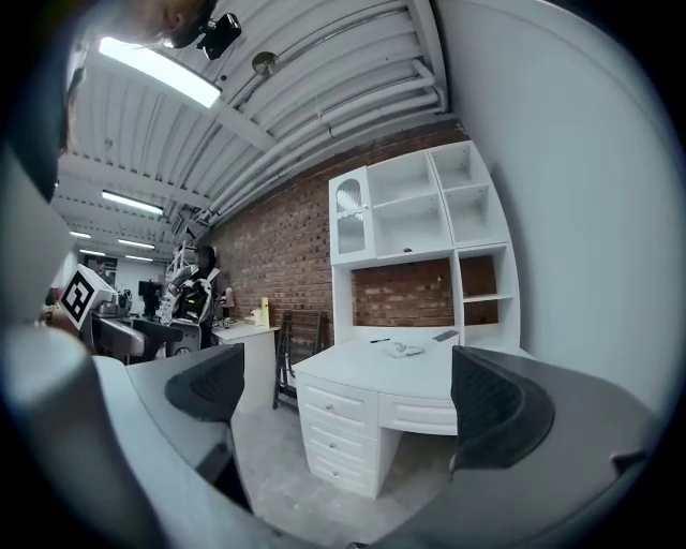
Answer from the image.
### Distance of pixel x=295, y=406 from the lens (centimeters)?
Looks like 120.5 cm.

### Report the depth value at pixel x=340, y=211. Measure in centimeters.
That's 103.7 cm.

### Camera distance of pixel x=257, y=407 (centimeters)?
Roughly 116.8 cm from the viewpoint.

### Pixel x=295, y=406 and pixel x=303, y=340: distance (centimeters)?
roughly 64.9 cm

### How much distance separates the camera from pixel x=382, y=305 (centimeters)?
Maybe 115.1 cm.

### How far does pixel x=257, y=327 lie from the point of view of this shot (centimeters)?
156.9 cm from the camera.

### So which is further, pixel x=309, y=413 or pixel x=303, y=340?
My answer is pixel x=303, y=340.

